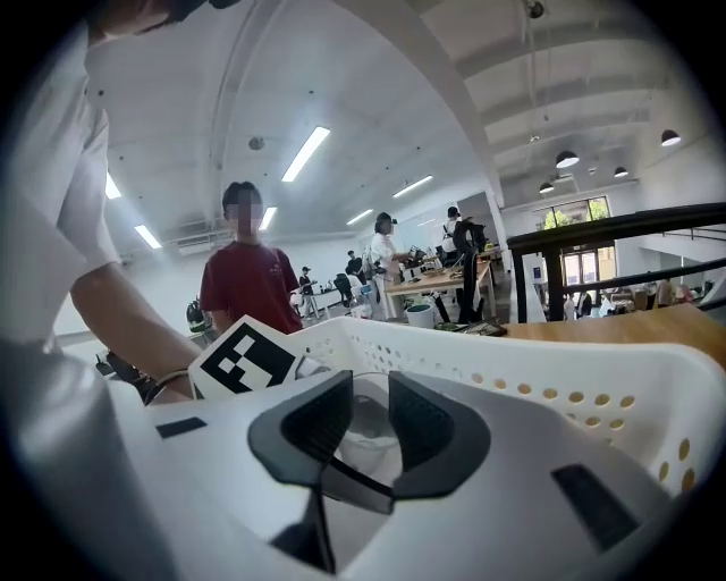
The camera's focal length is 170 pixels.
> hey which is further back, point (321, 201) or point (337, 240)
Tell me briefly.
I'd go with point (337, 240).
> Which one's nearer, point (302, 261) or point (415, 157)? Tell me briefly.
That would be point (415, 157).
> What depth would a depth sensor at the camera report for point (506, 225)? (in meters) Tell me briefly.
It's about 4.77 m away.
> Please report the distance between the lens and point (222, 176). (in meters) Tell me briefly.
Its depth is about 2.45 m.
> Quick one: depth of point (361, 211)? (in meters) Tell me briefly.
Looks like 6.39 m.
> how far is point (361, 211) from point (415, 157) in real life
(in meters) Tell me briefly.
It comes to 3.05 m.
